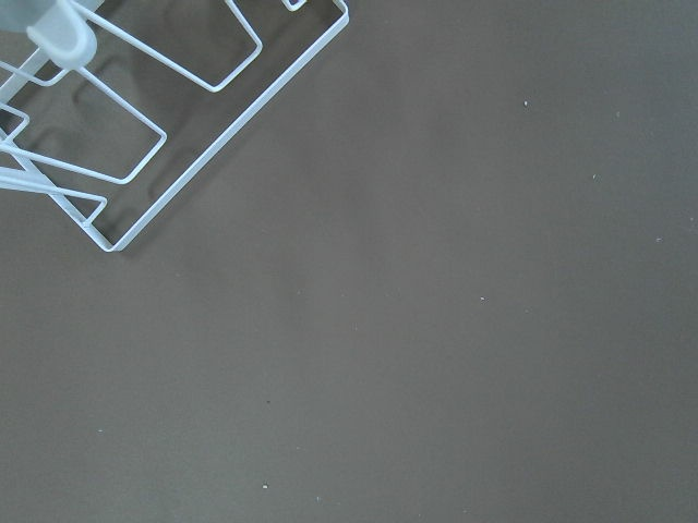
i need the depth for point (233,406)
Measure in cm. Reply in plain English.
35.4 centimetres from the camera.
I'd like to know the distance between point (476,151) and point (290,425). Measure in cm. Reply in plain English.
The distance is about 22.5 centimetres.
Distance of point (290,425) from the lens (cm)? Reply in plain English.
Its depth is about 35.3 centimetres.
I'd like the distance from the camera to point (614,140). Measure in cm. Reply in plain English.
Close to 33.2 centimetres.
Find the distance between point (476,151) and the camera. Measure in cm. Reply in plain English.
33.6 centimetres from the camera.
Tell me the distance between the camera and point (576,118). Measure in cm. Reply in plain English.
Roughly 33.2 centimetres.
Say the depth of point (407,108). Measure in cm. Reply in plain English.
It's roughly 33.6 centimetres from the lens.
For this image, determine the depth of point (80,268). Measure in cm. Reply in plain English.
I'd say 35.3 centimetres.
